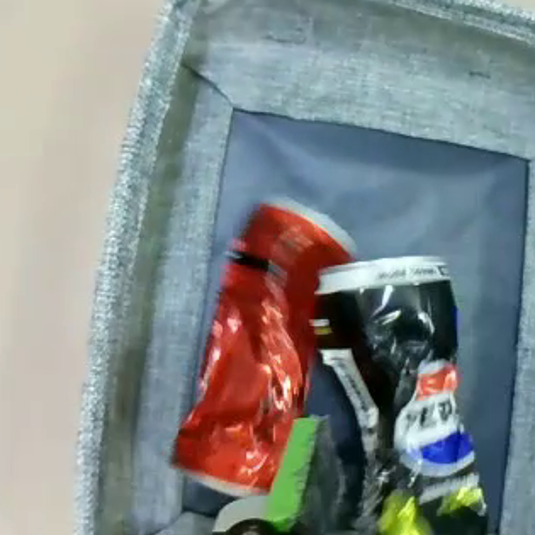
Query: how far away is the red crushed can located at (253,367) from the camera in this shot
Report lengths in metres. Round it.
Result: about 0.26 m
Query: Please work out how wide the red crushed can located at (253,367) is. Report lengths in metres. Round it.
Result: about 0.05 m
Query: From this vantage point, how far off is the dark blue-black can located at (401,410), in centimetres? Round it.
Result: about 23 cm
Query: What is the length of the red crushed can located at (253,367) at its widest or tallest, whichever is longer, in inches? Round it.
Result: about 5 in
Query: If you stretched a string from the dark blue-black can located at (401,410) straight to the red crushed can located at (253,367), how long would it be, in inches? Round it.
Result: about 3 in
